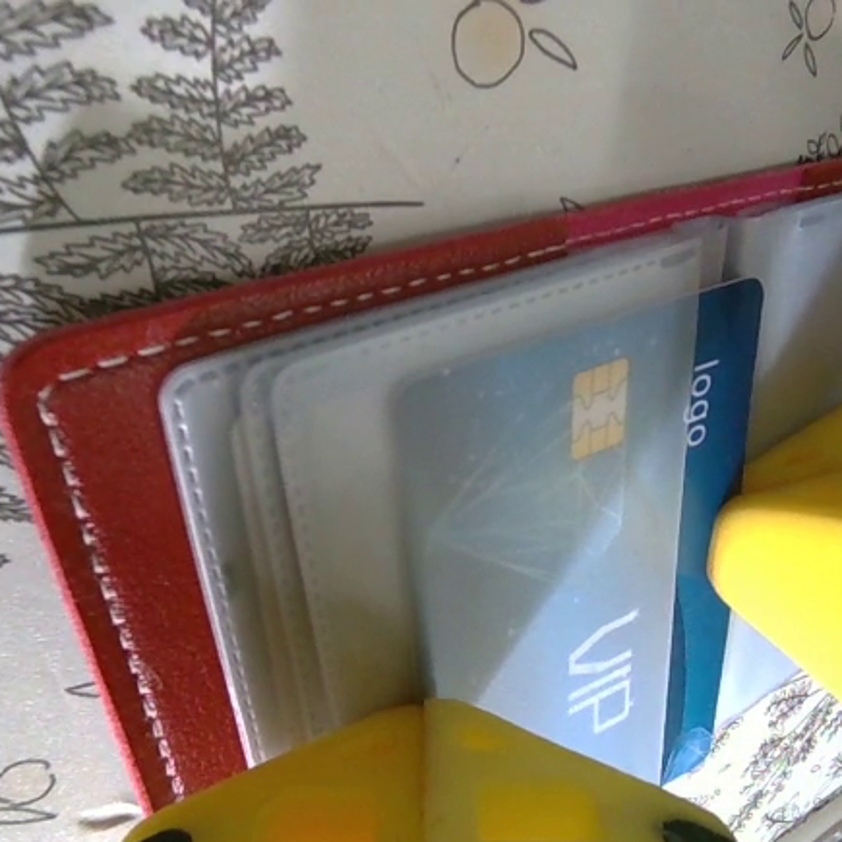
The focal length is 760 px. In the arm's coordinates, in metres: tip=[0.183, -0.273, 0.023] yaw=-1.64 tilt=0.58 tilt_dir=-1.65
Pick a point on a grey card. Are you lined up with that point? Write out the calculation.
Grey card: pixel (560, 562)
Spot straight below the gripper: (382, 692)
Gap right in the image: about 0.021 m
Gap up in the image: about 0.019 m
Image right, in the arm's axes = (cos(yaw), sin(yaw)) = (cos(-1.64), sin(-1.64)) = (-0.069, -0.998)
Image up, in the arm's axes = (-sin(yaw), cos(yaw)) = (0.998, -0.069)
Move = gap right * image right + gap up * image up = 0.021 * (-0.069, -0.998) + 0.019 * (0.998, -0.069) = (0.018, -0.022) m
Goal = tip + move = (0.183, -0.273) + (0.018, -0.022) = (0.201, -0.295) m
Length of the move = sqrt(0.018^2 + (-0.022)^2) = 0.028 m
Lined up (within 0.02 m)? 0.028 >= 0.02, so no
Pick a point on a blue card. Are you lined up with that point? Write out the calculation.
Blue card: pixel (724, 446)
Spot straight below the gripper: (382, 692)
Gap right in the image: about 0.050 m
Gap up in the image: about 0.028 m
Image right, in the arm's axes = (cos(yaw), sin(yaw)) = (cos(-1.64), sin(-1.64)) = (-0.069, -0.998)
Image up, in the arm's axes = (-sin(yaw), cos(yaw)) = (0.998, -0.069)
Move = gap right * image right + gap up * image up = 0.050 * (-0.069, -0.998) + 0.028 * (0.998, -0.069) = (0.024, -0.052) m
Goal = tip + move = (0.183, -0.273) + (0.024, -0.052) = (0.207, -0.325) m
Length of the move = sqrt(0.024^2 + (-0.052)^2) = 0.057 m
Lined up (within 0.02 m)? 0.057 >= 0.02, so no
